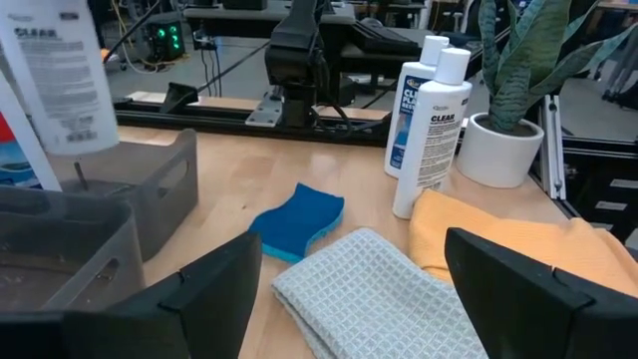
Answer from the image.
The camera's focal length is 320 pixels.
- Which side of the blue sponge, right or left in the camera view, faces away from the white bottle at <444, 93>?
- left
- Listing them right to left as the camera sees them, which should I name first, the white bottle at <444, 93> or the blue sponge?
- the white bottle
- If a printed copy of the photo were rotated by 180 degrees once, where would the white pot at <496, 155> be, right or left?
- left
